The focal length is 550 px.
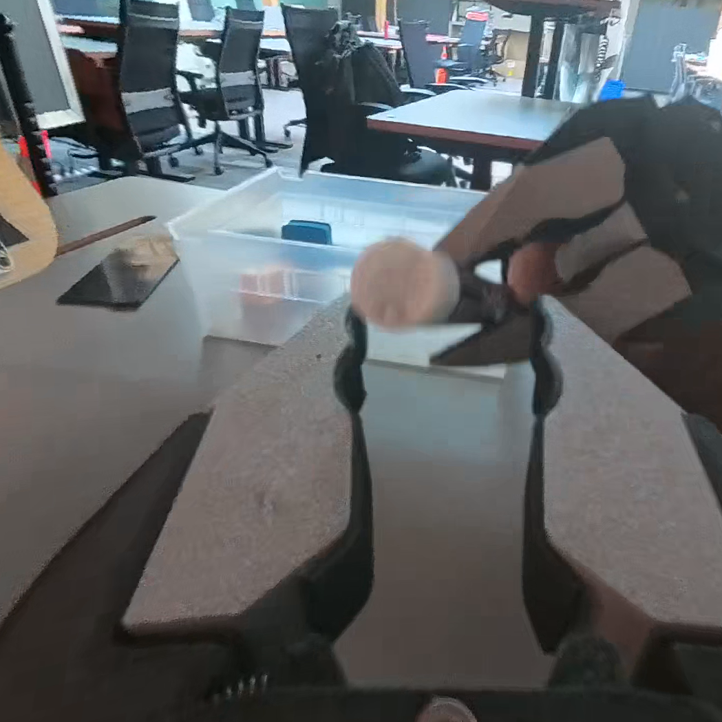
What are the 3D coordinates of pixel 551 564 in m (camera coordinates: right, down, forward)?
(0.025, 0.026, 0.068)

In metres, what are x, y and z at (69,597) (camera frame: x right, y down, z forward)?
(-0.033, 0.027, 0.073)

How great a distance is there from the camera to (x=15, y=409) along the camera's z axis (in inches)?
16.95

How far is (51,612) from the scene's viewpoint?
7.1 cm

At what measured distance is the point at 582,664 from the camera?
56 millimetres

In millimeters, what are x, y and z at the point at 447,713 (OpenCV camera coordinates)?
(9, 33, 52)

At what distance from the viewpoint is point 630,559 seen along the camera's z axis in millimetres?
65

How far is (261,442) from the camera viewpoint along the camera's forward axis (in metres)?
0.091

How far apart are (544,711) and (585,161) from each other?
184 millimetres

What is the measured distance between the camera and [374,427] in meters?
0.402

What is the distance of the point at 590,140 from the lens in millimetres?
188

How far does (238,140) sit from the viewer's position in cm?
423.9

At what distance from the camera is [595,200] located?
185mm
